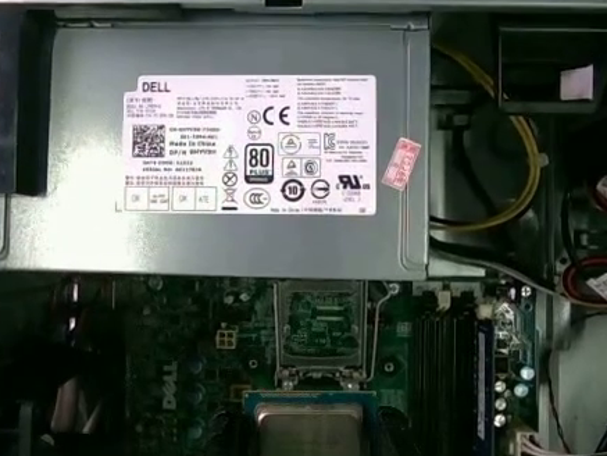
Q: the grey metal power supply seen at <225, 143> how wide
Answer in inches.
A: 3.1 in, roughly.
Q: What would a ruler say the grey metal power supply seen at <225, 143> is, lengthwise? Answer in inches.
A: I'd guess 4.6 in.
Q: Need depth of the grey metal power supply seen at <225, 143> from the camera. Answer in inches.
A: It's roughly 6.6 in from the lens.
